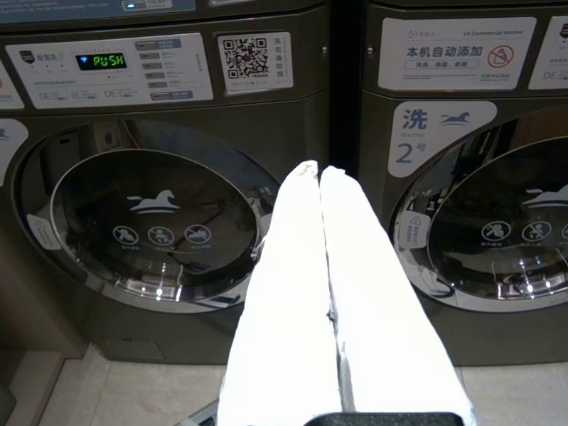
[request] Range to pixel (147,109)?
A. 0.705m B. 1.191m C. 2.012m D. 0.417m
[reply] A.
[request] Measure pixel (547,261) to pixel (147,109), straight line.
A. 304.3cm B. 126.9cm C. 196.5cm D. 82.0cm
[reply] D.
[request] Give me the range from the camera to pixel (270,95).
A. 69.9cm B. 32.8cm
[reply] A.
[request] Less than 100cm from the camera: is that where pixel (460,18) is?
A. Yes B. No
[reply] A.
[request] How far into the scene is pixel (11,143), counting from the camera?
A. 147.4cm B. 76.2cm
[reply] B.
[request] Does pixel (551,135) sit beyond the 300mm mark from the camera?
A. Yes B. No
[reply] A.
